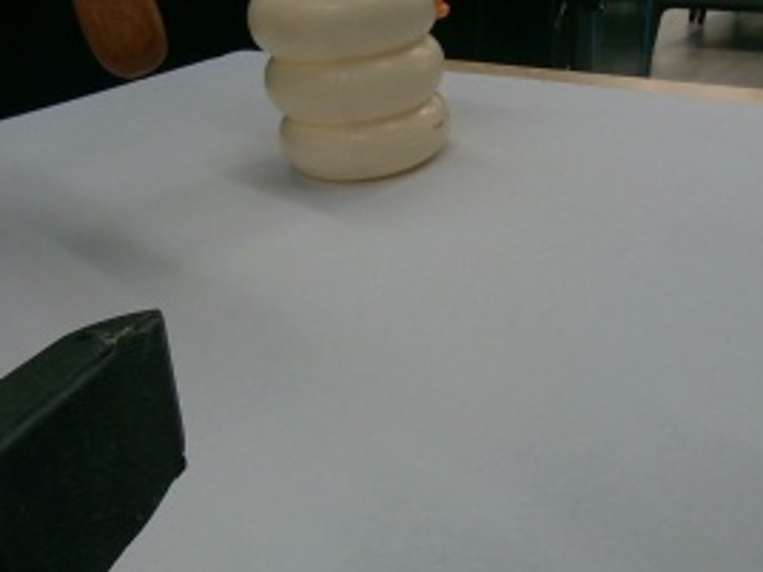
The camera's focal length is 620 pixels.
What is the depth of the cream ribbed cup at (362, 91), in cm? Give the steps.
Real size ≈ 9.4 cm
Edges: (269, 91), (439, 91)
Size in pixels = 439 - 269 = 170 px
Depth = focal length × real size / size in pixels = 620 × 9.4 / 170 = 34.3 cm
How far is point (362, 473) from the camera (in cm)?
17.9
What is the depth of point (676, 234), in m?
0.27
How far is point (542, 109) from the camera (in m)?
0.42
